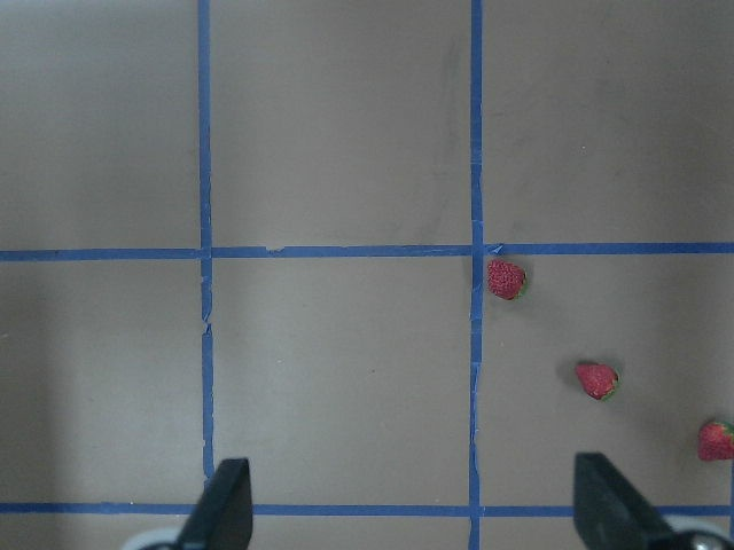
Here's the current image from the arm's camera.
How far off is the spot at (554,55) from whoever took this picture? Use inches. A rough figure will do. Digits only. 18
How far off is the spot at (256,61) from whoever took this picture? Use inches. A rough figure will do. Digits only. 19
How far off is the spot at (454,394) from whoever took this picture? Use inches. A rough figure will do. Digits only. 19
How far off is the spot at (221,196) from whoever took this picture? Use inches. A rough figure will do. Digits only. 19
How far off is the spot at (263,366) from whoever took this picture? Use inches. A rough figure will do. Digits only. 19
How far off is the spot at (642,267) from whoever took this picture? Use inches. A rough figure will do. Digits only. 19
